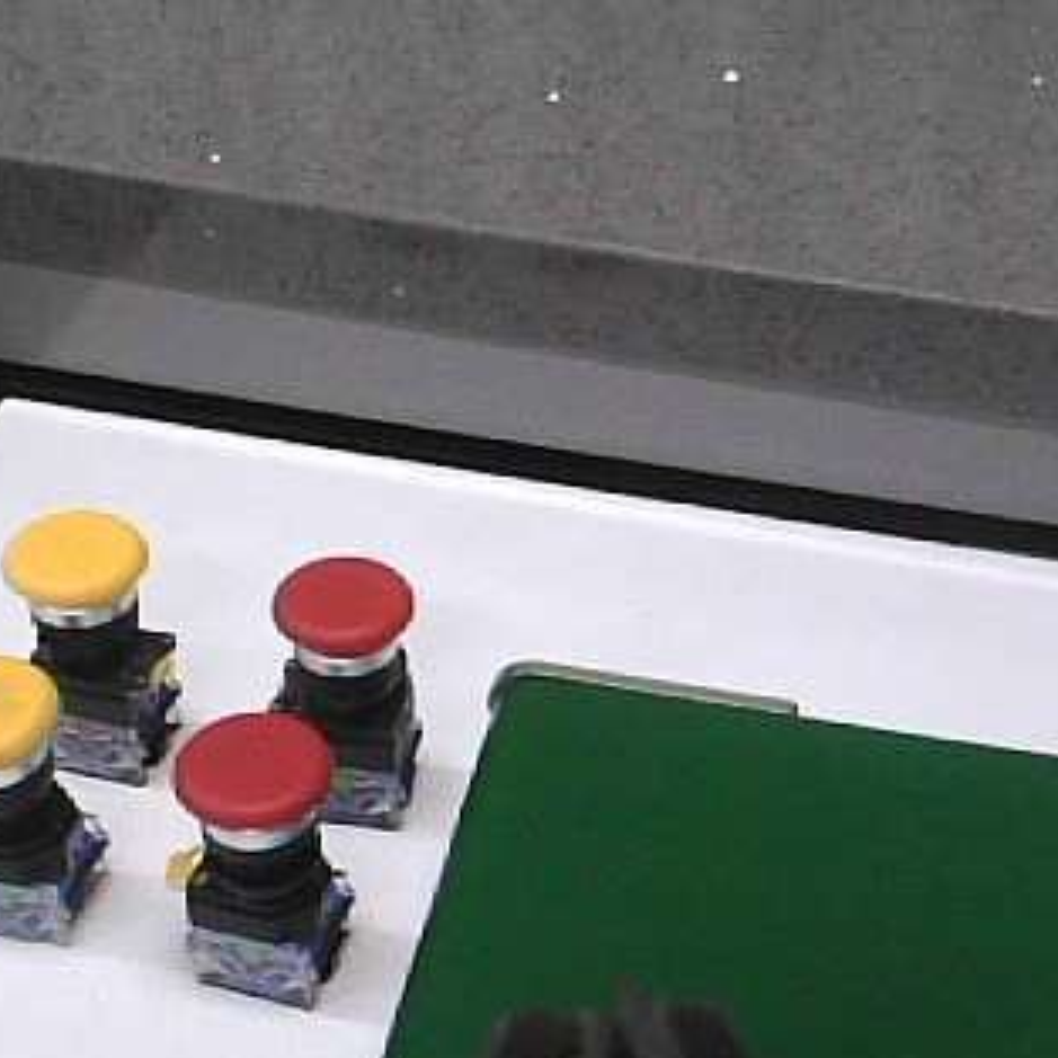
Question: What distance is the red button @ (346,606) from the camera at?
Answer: around 18 in

